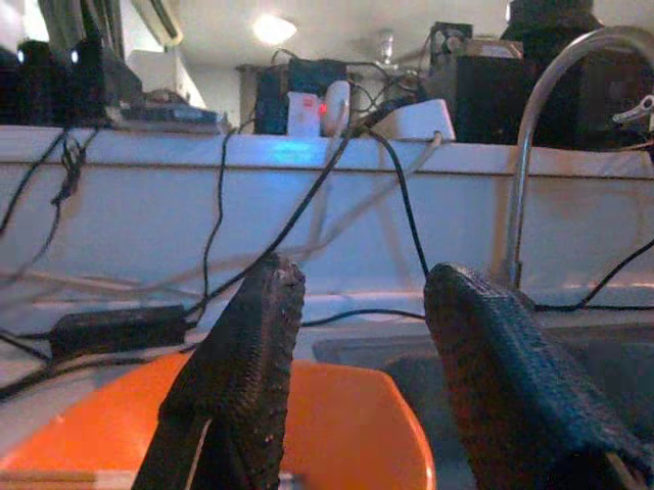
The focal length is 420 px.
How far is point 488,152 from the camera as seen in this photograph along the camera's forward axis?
0.53 meters

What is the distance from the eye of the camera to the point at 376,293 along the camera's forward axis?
559mm

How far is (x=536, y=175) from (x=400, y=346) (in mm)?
302

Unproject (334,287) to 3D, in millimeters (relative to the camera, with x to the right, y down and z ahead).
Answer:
(1, 51, 550)

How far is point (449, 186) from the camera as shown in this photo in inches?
21.67

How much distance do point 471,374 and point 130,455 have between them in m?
0.23

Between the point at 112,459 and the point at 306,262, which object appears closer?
the point at 112,459

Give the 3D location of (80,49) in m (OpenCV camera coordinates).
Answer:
(-0.299, -0.236, 0.478)

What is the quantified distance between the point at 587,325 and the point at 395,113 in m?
0.38

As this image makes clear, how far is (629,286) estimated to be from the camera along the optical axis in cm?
63.1

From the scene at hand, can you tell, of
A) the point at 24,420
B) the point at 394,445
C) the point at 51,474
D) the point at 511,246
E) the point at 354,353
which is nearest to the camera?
the point at 51,474

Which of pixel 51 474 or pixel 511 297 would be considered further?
pixel 51 474

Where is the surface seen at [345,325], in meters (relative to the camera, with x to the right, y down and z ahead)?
(0.015, 0.096, 0.526)

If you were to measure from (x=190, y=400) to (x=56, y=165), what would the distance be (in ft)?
1.66

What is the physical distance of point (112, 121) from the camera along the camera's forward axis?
448 millimetres

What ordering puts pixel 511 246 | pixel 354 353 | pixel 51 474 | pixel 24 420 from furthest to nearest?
1. pixel 511 246
2. pixel 354 353
3. pixel 24 420
4. pixel 51 474

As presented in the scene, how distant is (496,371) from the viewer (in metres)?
0.07

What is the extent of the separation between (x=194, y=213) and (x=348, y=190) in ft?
0.63

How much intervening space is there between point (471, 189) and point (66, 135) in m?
0.49

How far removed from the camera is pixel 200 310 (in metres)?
0.50

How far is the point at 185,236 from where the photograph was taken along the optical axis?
1.625 feet

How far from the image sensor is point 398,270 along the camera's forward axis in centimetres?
56.3

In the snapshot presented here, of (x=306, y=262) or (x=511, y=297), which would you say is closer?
(x=511, y=297)
